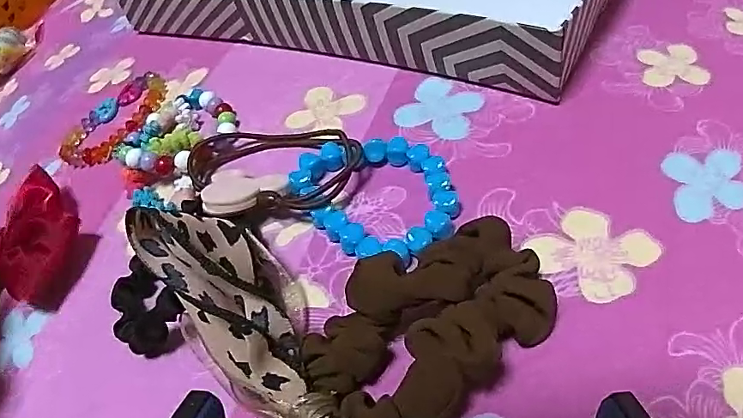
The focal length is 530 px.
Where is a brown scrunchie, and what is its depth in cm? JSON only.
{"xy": [471, 293], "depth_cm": 15.0}
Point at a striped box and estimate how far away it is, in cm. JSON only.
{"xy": [528, 60], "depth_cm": 20.0}
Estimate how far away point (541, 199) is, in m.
0.185
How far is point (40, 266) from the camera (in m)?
0.197
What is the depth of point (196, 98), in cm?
25.5
